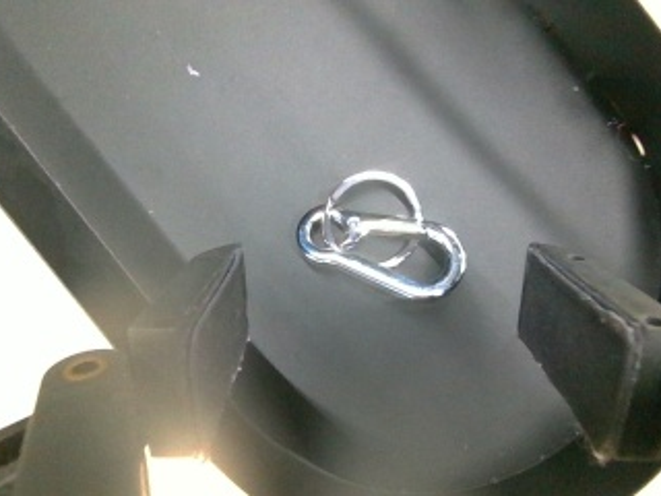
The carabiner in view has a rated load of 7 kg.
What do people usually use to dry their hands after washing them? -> A towel
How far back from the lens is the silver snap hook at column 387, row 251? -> 13.8 centimeters
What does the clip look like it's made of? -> Shiny metal
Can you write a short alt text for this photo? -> A silver carabiner and ring resting on a dark surface near a robot gripper.
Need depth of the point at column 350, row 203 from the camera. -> 13.9 centimeters
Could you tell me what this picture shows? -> A shiny silver carabiner clip with a ring attached lies on a dark surface in front of two black gripper fingers.
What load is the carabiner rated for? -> The carabiner is rated for 7 kg.
